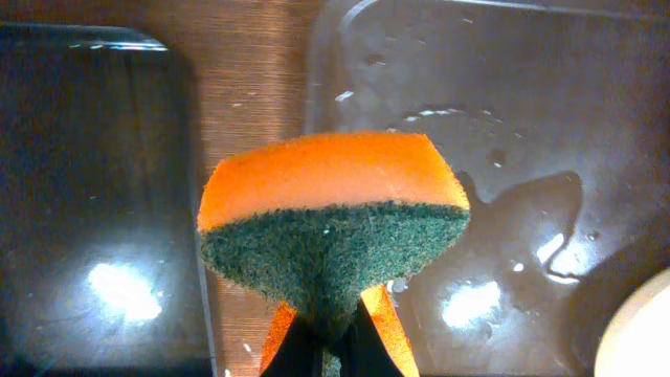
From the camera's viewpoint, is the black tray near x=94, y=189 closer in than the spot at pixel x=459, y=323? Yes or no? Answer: Yes.
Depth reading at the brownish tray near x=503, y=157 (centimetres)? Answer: 21.8
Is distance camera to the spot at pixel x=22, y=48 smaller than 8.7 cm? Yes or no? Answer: No.
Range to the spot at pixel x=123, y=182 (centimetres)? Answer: 21.4
